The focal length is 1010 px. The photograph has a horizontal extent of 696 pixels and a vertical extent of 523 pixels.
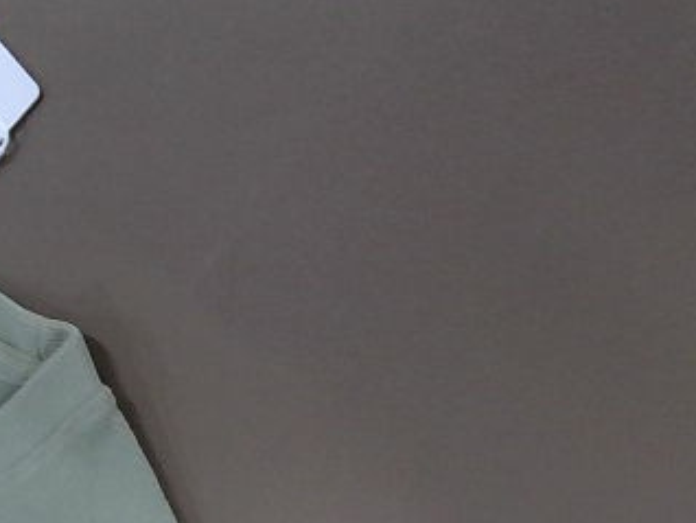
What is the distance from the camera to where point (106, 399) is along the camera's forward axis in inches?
12.66

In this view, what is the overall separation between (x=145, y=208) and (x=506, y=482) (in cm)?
13.5

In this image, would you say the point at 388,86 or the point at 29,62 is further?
the point at 29,62

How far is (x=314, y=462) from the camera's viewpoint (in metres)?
0.307

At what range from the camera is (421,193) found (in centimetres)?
29.1

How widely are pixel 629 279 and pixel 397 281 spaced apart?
0.206 feet

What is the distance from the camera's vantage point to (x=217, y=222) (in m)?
0.306

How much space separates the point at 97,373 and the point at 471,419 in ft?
0.393

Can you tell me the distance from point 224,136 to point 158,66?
1.18 inches

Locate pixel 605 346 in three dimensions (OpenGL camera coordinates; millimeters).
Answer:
(70, -23, -284)

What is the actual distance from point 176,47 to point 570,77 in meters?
0.115

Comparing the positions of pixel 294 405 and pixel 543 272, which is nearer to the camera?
pixel 543 272

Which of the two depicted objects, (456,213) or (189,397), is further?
(189,397)

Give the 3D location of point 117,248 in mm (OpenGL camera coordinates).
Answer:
(-73, 4, -315)

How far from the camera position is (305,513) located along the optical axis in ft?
1.017

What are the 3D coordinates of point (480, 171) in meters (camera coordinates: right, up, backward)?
(0.037, 0.025, -0.286)

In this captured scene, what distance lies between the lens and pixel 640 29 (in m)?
0.272

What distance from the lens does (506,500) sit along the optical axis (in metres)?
0.293

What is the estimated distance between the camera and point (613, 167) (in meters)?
0.278

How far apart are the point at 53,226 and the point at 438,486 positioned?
14.5cm

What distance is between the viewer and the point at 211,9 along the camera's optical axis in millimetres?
298
